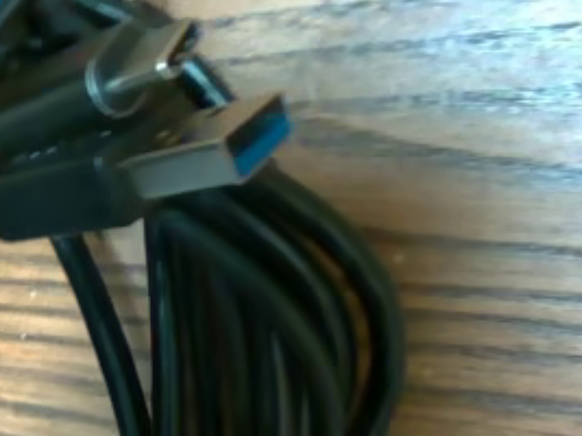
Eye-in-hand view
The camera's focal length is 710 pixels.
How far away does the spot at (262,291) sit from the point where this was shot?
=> 3.7 in from the camera.
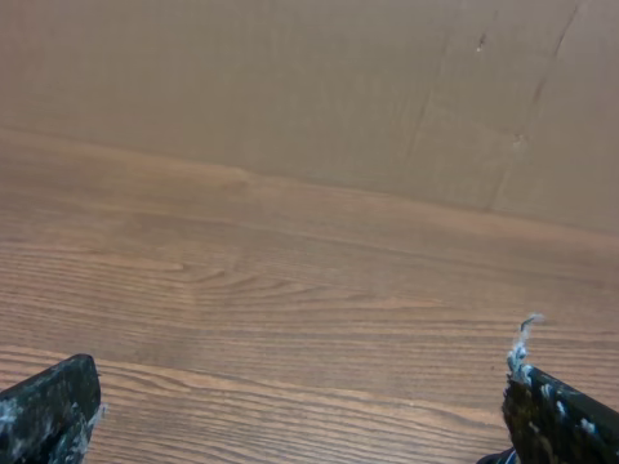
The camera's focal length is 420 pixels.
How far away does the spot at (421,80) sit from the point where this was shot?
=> 21.6 in from the camera.
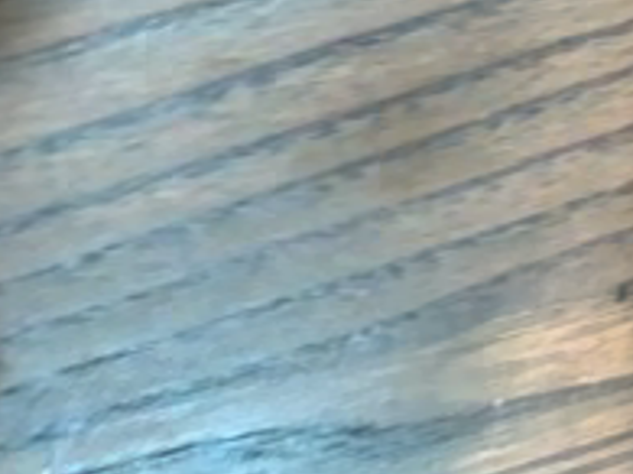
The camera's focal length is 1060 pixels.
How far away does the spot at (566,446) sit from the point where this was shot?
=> 5.5 in from the camera.
